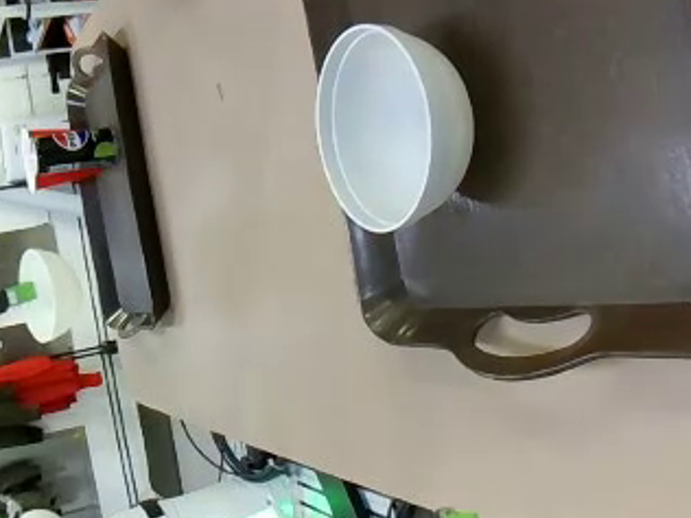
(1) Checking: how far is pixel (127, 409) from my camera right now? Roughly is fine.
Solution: 460 cm
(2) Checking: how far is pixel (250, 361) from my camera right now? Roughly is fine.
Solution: 78 cm
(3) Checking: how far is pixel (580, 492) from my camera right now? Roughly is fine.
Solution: 40 cm
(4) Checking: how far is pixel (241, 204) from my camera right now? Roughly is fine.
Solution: 74 cm
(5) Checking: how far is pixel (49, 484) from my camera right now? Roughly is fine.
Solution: 437 cm
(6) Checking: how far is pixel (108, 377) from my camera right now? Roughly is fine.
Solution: 457 cm
